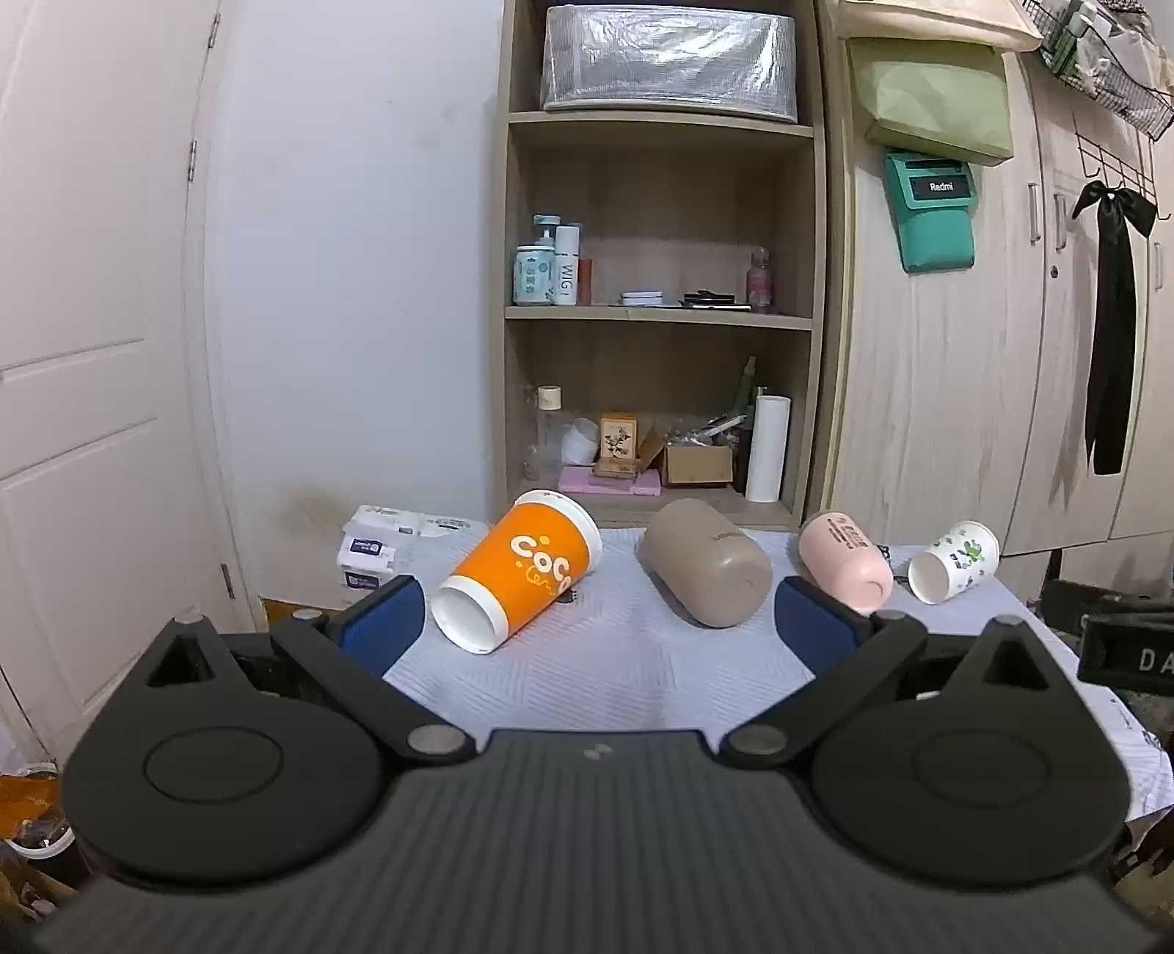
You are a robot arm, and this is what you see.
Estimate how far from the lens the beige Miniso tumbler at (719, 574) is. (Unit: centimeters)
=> Estimated at 39.0 cm.
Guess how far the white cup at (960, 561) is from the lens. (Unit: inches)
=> I'd say 16.3 in.
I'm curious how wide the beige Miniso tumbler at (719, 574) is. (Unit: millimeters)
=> About 71 mm across.
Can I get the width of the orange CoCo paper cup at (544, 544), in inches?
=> Around 2.7 in, I'd say.
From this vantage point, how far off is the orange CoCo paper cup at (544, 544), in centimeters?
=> 41.4 cm, roughly.
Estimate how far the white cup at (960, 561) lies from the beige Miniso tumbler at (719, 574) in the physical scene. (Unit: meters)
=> Straight line: 0.244 m.
